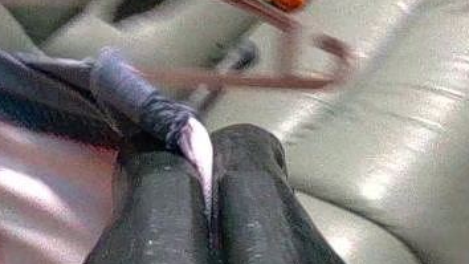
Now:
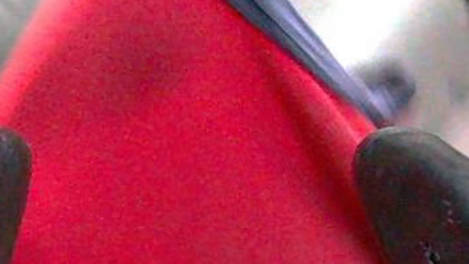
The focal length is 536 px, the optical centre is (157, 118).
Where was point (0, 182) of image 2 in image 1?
on the gripper
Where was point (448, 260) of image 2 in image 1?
on the gripper
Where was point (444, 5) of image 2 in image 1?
out of view
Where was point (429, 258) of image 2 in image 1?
on the gripper
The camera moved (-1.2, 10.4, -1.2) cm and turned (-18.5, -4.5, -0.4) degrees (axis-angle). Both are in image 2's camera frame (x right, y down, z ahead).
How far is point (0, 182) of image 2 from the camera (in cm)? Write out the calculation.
Match in image 1: it moves with the camera, so can't triangulate
Depth: about 8.3 cm
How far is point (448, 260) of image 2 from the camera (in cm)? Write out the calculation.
Match in image 1: it moves with the camera, so can't triangulate
Depth: about 7.2 cm
